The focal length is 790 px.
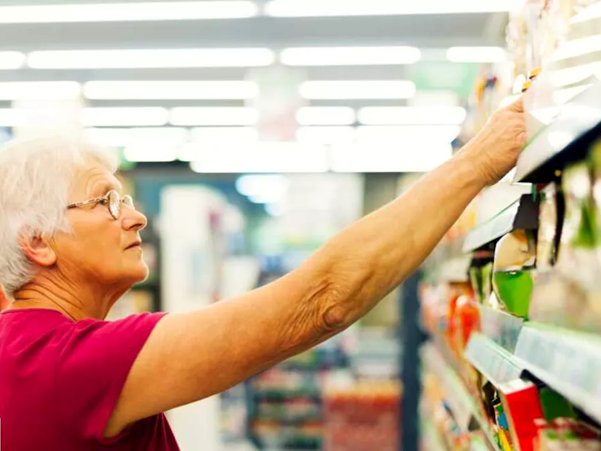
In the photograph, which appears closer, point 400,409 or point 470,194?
point 470,194

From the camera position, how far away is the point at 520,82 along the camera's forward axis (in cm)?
175

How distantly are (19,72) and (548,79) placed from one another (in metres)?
10.0

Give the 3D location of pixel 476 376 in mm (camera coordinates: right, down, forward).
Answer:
(455, 391, 2059)

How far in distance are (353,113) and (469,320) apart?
10.3 metres

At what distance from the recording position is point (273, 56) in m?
9.25

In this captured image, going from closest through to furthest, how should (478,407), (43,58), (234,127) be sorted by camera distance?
(478,407)
(43,58)
(234,127)

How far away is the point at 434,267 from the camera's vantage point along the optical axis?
4.60 m

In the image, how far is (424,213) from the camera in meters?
1.38

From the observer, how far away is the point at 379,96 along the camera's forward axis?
11416 mm

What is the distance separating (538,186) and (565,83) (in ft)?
1.57

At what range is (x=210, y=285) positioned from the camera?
6.97 metres

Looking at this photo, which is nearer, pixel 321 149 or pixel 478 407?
pixel 478 407

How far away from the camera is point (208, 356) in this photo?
1367 millimetres

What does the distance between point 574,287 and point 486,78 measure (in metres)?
1.59

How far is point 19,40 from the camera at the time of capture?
914 cm

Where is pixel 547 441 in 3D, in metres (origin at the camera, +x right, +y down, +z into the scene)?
(0.34, 0.30, 1.11)

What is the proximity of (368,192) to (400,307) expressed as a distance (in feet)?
6.43

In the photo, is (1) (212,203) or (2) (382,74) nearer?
(1) (212,203)

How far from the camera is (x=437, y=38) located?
9167mm

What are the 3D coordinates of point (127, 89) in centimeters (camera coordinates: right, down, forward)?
(-242, -190, 1105)

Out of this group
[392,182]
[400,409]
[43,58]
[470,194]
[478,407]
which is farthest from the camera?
[43,58]

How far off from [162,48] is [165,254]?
3623 mm
